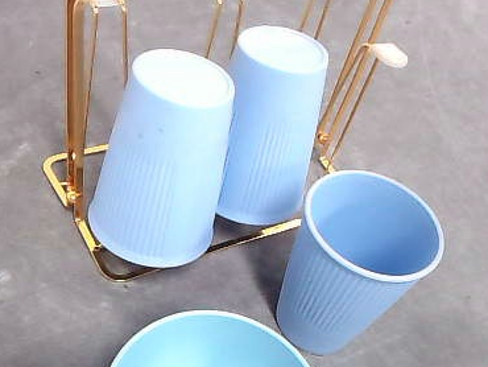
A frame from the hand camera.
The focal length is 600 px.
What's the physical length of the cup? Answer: 0.119 m
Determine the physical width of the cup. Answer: 0.076 m
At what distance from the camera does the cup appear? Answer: 0.322 m
